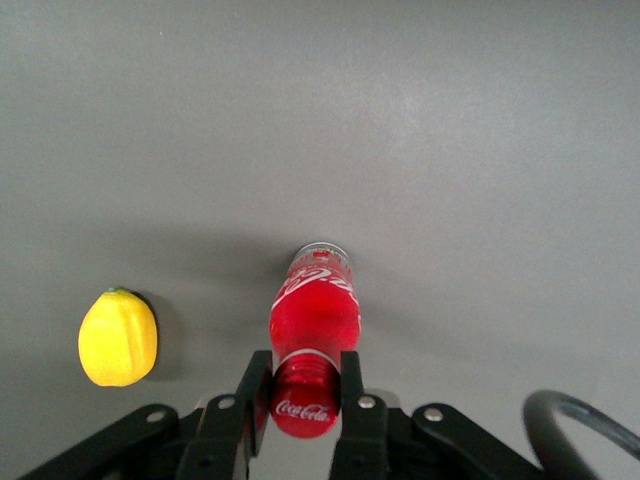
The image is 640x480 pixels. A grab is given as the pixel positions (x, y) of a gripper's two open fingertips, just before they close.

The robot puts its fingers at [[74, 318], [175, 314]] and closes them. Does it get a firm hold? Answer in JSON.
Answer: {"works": true}

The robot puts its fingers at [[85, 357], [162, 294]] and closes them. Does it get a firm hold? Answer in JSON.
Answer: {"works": true}

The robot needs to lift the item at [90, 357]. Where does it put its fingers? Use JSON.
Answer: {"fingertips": [[96, 286], [150, 376]]}

